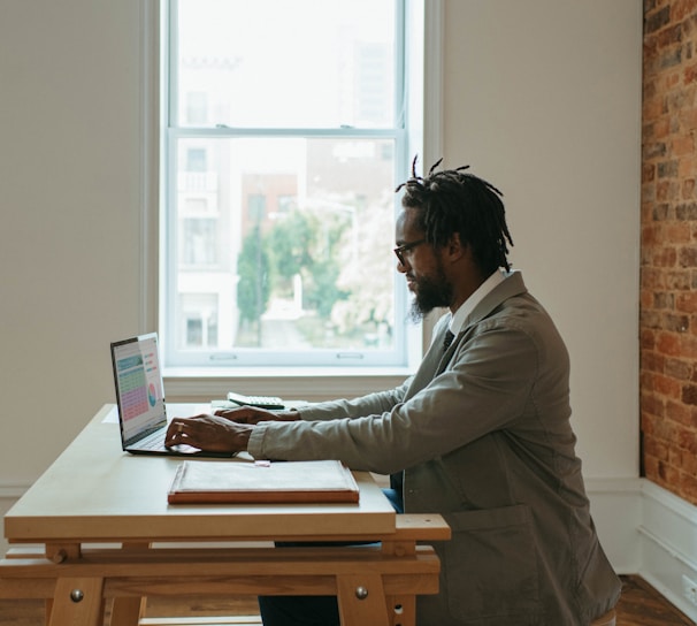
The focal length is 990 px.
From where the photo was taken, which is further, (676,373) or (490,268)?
(676,373)

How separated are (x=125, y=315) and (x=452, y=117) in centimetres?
148

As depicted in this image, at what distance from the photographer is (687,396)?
3449 millimetres

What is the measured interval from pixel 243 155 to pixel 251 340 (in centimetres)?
78

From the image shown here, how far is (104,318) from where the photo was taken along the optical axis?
3797 mm

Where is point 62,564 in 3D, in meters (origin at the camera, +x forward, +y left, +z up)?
(1.75, 0.51, -0.45)

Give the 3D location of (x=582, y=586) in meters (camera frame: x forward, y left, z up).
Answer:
(2.04, -0.49, -0.57)

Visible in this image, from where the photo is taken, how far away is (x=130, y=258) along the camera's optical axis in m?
3.80

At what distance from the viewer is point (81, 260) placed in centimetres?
379

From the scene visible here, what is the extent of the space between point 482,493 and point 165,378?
2.09 m

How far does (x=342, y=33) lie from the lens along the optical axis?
13.6 ft

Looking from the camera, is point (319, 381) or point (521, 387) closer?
point (521, 387)

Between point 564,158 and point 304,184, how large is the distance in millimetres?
1081

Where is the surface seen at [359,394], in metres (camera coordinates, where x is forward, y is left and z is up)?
(3.92, -0.04, -0.32)

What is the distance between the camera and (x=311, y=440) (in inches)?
80.7

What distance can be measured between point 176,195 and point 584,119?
168cm

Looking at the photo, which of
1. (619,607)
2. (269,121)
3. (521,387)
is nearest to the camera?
(521,387)

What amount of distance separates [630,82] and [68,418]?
8.37ft

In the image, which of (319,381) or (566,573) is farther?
(319,381)

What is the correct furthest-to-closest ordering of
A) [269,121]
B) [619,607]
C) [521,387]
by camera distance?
[269,121]
[619,607]
[521,387]

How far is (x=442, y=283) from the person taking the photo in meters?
2.33

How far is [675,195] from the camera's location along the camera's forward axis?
11.6ft

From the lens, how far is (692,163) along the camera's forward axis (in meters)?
3.38
